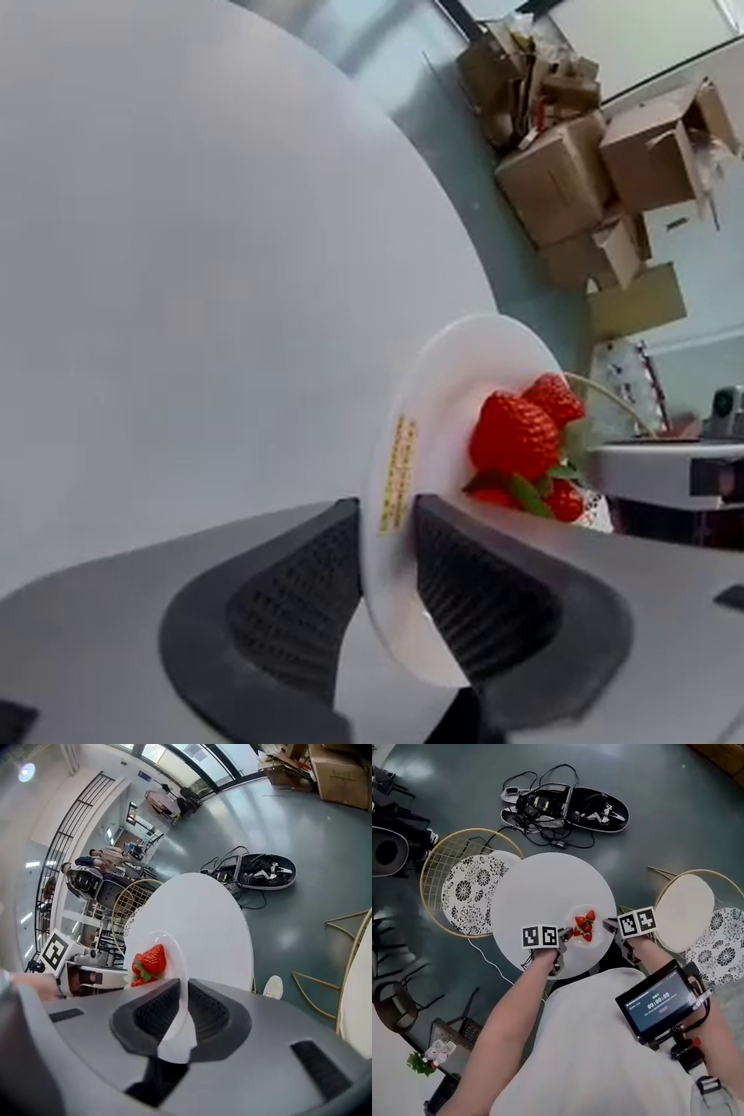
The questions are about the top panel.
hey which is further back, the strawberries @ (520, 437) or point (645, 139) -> point (645, 139)
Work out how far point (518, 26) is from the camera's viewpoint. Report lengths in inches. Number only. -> 59.9
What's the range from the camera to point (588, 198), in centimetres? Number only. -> 156.6
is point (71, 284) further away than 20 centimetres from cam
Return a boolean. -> False
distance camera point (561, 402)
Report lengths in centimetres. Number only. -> 15.1
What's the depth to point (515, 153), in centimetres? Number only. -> 171.0
